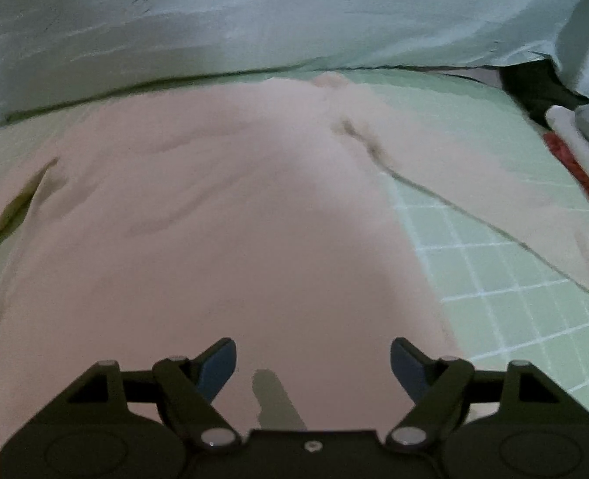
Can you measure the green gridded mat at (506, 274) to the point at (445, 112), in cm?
27.8cm
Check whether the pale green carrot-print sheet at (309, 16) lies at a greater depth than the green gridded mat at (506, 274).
yes
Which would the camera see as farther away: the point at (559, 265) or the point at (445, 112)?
The point at (445, 112) lies farther out.
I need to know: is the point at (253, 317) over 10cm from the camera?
yes
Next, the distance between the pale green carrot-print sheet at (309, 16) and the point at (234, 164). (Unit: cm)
It's about 26.4cm.
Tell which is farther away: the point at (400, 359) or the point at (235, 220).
The point at (235, 220) is further.
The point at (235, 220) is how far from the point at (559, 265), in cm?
Somewhere around 28.3cm.
